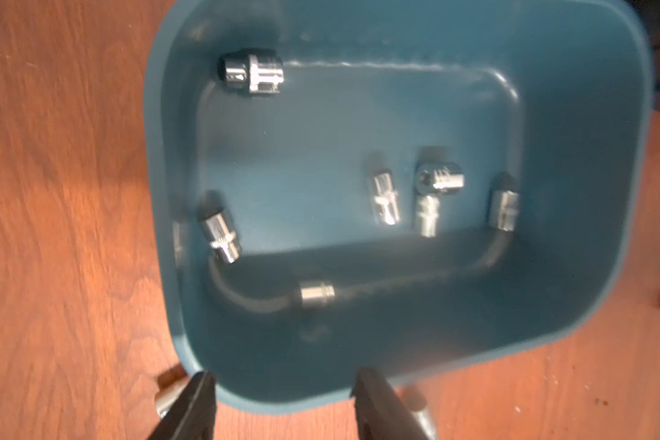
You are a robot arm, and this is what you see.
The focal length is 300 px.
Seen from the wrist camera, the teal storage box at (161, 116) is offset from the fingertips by 0.044 m to the left.
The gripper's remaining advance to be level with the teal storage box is 0.042 m.
